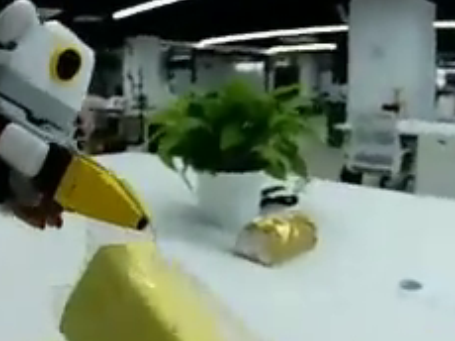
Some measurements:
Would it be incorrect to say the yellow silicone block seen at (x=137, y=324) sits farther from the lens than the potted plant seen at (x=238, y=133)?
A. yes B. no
A
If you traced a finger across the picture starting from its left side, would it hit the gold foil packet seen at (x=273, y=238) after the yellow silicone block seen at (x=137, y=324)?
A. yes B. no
A
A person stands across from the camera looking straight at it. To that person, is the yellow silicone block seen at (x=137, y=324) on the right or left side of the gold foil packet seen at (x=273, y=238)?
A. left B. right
B
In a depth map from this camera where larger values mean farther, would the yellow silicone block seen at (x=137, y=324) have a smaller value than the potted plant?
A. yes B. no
A
